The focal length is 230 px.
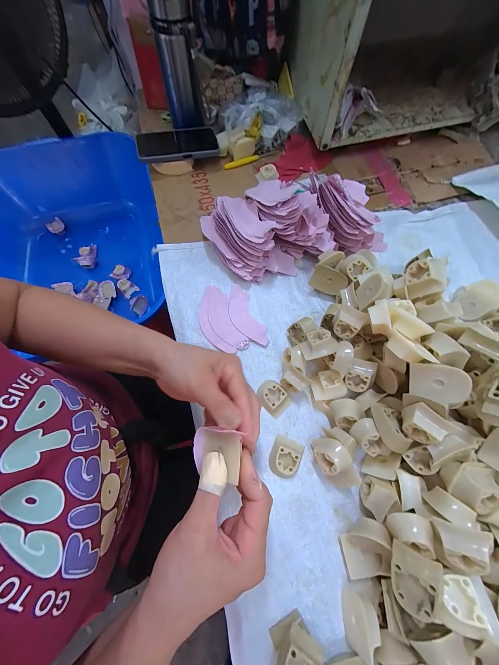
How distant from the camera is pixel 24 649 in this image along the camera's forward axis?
131 mm

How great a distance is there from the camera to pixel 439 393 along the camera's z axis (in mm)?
241

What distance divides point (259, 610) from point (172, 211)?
2.016ft

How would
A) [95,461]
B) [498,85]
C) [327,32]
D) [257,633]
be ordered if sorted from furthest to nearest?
[498,85], [327,32], [257,633], [95,461]

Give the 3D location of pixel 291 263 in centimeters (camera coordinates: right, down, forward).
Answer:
(7.5, -12.4, 41.1)

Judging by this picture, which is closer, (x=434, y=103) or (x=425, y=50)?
(x=434, y=103)

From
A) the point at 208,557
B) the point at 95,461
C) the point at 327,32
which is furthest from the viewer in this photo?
the point at 327,32

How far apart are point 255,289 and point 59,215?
73.6 centimetres

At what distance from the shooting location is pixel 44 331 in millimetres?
248

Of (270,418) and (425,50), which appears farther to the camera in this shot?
(425,50)

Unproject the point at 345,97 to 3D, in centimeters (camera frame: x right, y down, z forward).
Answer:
(17.3, -42.4, 41.2)

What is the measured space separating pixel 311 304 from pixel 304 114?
1.427ft

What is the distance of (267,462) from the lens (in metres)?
0.312

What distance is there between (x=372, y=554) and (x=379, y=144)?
2.411ft

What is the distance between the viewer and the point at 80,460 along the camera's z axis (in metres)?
0.182

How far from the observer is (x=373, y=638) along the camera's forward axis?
233 mm

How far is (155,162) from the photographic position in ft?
1.460

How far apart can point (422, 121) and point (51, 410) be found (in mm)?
757

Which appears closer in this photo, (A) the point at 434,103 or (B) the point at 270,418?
(B) the point at 270,418

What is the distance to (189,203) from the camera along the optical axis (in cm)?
45.8

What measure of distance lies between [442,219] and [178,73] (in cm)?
60.4

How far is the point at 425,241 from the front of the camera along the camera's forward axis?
422 mm

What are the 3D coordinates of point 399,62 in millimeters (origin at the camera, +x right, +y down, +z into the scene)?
(380, -683, 576)
